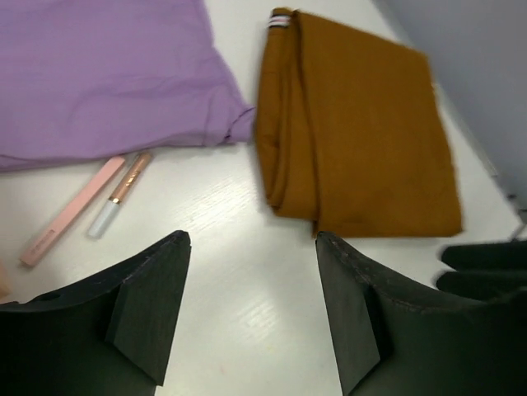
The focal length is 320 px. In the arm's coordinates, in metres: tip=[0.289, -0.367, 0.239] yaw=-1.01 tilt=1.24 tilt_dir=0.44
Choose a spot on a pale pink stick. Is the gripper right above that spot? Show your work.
Pale pink stick: at (43, 243)
Where the gripper would land: (192, 280)
Error right in the picture ≈ -0.143 m
Error up in the picture ≈ 0.028 m
Picture right, in the arm's axes = (cos(yaw), sin(yaw)) = (cos(-1.01), sin(-1.01)) = (0.532, -0.847)
Picture up, in the arm's axes = (-sin(yaw), cos(yaw)) = (0.847, 0.532)
Move = error right * picture right + error up * picture up = -0.143 * (0.532, -0.847) + 0.028 * (0.847, 0.532) = (-0.052, 0.136) m
Goal = tip + move = (0.289, -0.367) + (-0.052, 0.136) = (0.237, -0.231) m
Length of the move = sqrt((-0.052)^2 + 0.136^2) = 0.146 m
Lined up (within 0.02 m)? 0.146 >= 0.02, so no
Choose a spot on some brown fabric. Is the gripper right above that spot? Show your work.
Brown fabric: at (354, 153)
Where the gripper would land: (192, 280)
Error right in the picture ≈ 0.179 m
Error up in the picture ≈ 0.154 m
Picture right, in the arm's axes = (cos(yaw), sin(yaw)) = (cos(-1.01), sin(-1.01)) = (0.532, -0.847)
Picture up, in the arm's axes = (-sin(yaw), cos(yaw)) = (0.847, 0.532)
Move = error right * picture right + error up * picture up = 0.179 * (0.532, -0.847) + 0.154 * (0.847, 0.532) = (0.226, -0.070) m
Goal = tip + move = (0.289, -0.367) + (0.226, -0.070) = (0.515, -0.437) m
Length of the move = sqrt(0.226^2 + (-0.070)^2) = 0.237 m
Lined up (within 0.02 m)? 0.237 >= 0.02, so no
